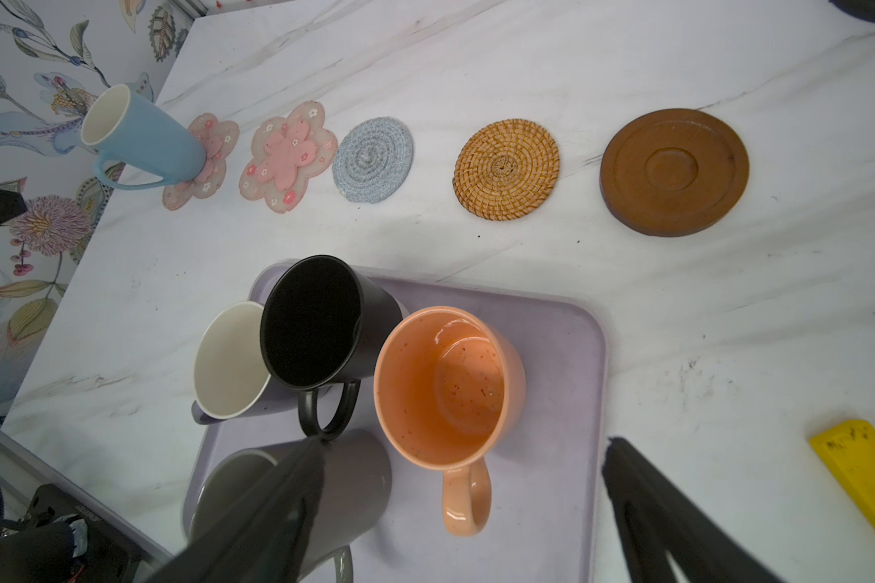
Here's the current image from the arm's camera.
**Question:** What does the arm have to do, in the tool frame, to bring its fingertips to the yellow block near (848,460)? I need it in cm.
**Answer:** 22.7 cm right, 9.2 cm down, 6.9 cm forward

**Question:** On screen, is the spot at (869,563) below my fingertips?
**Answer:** Yes

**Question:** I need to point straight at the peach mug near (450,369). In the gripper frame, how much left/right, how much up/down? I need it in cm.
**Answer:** 1.4 cm left, 11.0 cm down

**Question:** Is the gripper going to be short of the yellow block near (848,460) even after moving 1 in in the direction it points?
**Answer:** Yes

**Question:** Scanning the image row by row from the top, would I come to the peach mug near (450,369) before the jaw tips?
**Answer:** Yes

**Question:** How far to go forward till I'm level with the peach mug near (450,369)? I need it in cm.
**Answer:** 16.1 cm

